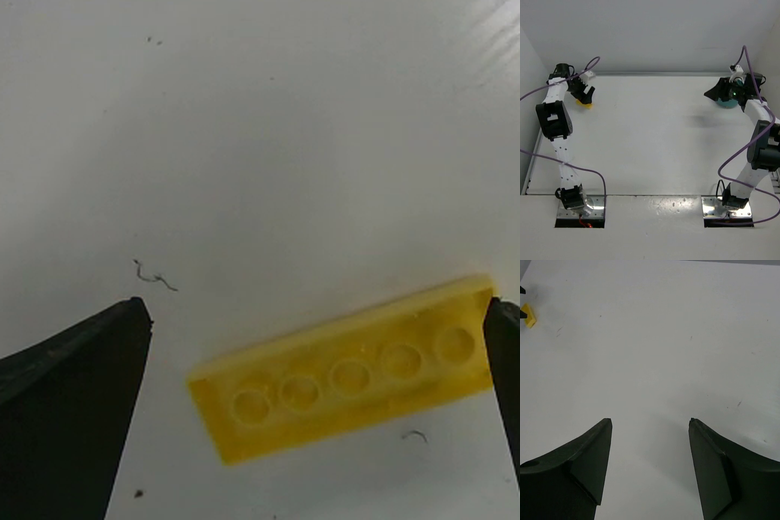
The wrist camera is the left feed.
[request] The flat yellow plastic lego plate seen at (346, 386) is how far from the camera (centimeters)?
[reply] 17.2 centimetres.
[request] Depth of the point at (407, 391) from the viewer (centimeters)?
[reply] 16.7 centimetres.
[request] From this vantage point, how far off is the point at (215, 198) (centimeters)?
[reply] 17.4 centimetres.
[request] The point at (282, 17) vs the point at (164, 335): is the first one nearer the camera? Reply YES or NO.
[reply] YES.
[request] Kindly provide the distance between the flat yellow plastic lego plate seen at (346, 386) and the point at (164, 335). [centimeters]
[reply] 5.9 centimetres.
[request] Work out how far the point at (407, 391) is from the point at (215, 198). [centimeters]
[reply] 7.9 centimetres.
